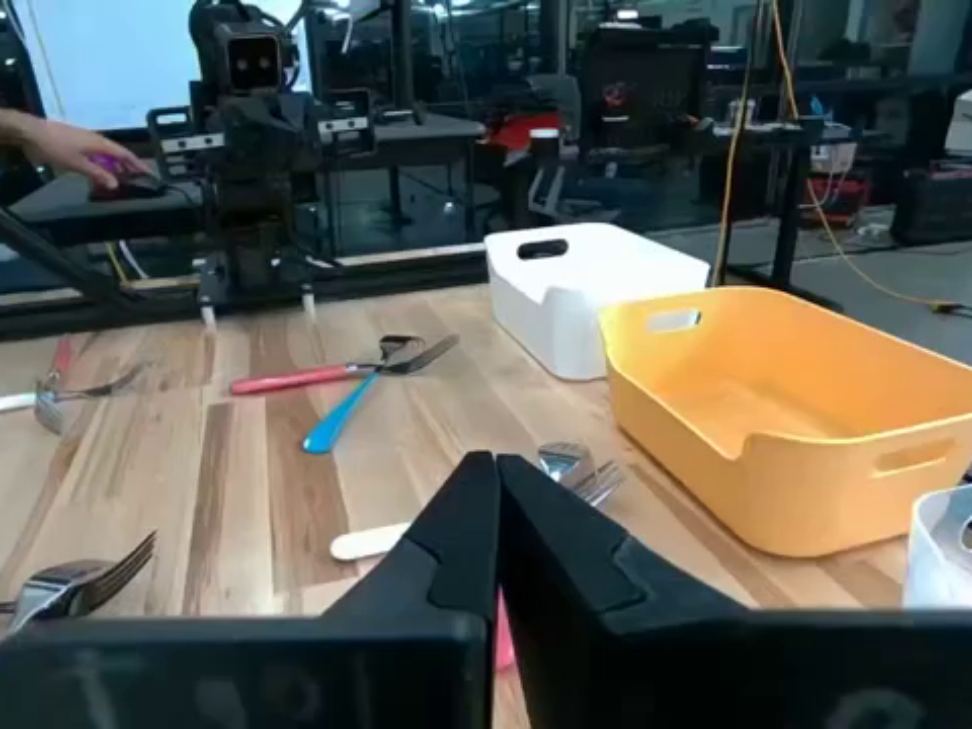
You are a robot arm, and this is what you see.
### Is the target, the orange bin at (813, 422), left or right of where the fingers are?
right

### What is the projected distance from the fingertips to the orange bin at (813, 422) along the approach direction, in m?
0.29

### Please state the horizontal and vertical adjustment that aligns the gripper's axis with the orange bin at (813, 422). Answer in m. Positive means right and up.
0.23, -0.13

